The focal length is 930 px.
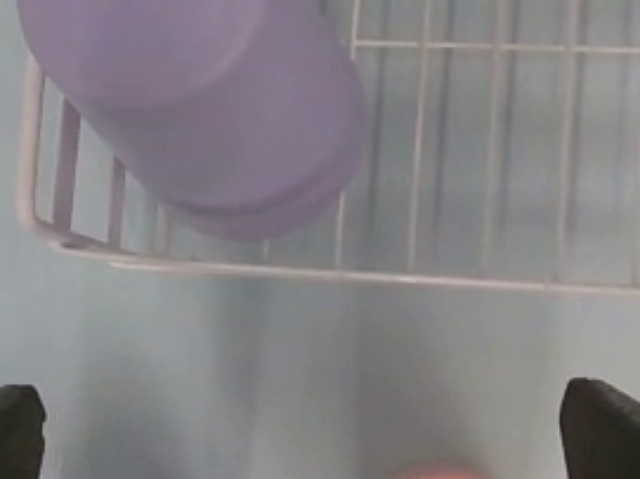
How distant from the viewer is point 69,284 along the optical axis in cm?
38.7

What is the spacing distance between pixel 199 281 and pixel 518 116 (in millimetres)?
145

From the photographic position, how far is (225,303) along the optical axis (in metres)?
0.378

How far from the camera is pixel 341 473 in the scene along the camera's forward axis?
1.199ft

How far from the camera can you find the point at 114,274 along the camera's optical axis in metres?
0.385

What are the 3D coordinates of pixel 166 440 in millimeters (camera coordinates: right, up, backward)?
(-63, -83, -375)

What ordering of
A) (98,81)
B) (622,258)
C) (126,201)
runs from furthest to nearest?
(126,201)
(622,258)
(98,81)

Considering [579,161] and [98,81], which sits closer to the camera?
[98,81]

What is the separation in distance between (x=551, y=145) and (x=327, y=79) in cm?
14.0

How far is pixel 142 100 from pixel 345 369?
7.35 inches

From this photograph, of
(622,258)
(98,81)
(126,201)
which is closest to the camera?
(98,81)

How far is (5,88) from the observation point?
400 millimetres

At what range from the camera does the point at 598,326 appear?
361 millimetres

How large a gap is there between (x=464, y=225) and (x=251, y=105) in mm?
167

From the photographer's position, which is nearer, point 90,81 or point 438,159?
point 90,81

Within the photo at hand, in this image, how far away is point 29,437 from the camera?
0.466 feet

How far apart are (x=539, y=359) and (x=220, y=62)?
0.679 feet

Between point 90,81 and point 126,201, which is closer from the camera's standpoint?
point 90,81

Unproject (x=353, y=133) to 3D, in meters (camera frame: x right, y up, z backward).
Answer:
(0.011, 0.036, -0.316)

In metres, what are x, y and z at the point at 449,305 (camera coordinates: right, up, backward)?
(0.052, -0.027, -0.368)

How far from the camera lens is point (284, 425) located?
1.214 feet

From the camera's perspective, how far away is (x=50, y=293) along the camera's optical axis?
387mm

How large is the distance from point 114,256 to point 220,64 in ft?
0.301
